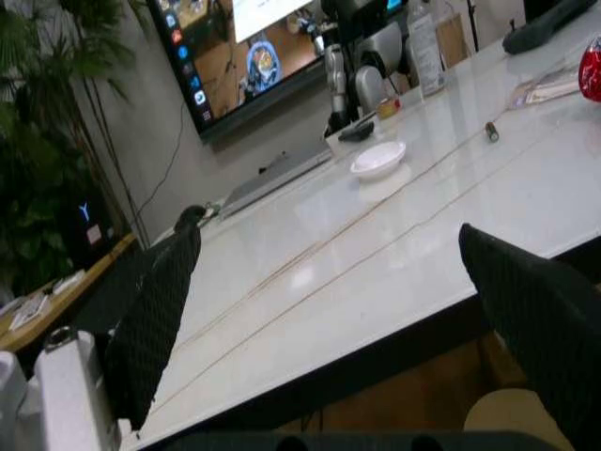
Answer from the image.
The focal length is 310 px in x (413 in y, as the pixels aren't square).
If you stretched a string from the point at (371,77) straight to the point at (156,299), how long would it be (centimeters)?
103.4 centimeters
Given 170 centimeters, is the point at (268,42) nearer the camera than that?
no
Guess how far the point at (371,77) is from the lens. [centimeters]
100.3 centimeters
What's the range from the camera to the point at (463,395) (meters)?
1.067 meters
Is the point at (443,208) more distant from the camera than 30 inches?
no
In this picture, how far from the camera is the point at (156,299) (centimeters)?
8.7 centimeters
